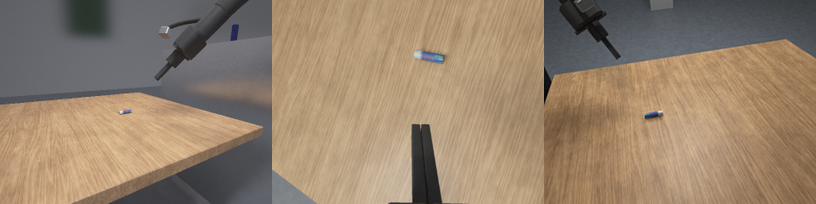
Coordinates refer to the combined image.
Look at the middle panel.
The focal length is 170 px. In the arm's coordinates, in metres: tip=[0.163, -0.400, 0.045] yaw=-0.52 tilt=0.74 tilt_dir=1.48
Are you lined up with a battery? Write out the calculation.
Battery: pixel (429, 56)
Spot straight below the gripper: (446, 129)
Error right in the picture ≈ -0.022 m
Error up in the picture ≈ 0.115 m
Picture right, in the arm's axes = (cos(yaw), sin(yaw)) = (cos(-0.52), sin(-0.52)) = (0.868, -0.497)
Picture up, in the arm's axes = (-sin(yaw), cos(yaw)) = (0.497, 0.868)
Move = error right · picture right + error up · picture up = -0.022 · (0.868, -0.497) + 0.115 · (0.497, 0.868) = (0.038, 0.111) m
New position = tip + move = (0.163, -0.400) + (0.038, 0.111) = (0.201, -0.289) m
Distance to move = √(0.038² + 0.111²) = 0.117 m
Lined up (within 0.02 m)? 0.117 ≥ 0.02, so no
